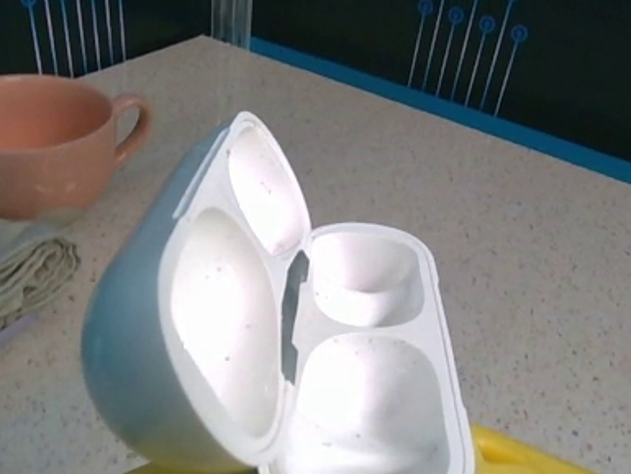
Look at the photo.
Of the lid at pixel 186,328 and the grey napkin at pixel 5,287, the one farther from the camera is the grey napkin.
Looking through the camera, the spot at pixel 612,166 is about 65.2 centimetres away.
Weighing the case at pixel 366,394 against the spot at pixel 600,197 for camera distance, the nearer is the case at pixel 366,394.
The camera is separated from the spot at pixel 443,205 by 53.7 centimetres.
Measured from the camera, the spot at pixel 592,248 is 50.7 centimetres away.
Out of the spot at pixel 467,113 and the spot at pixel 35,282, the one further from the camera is the spot at pixel 467,113.
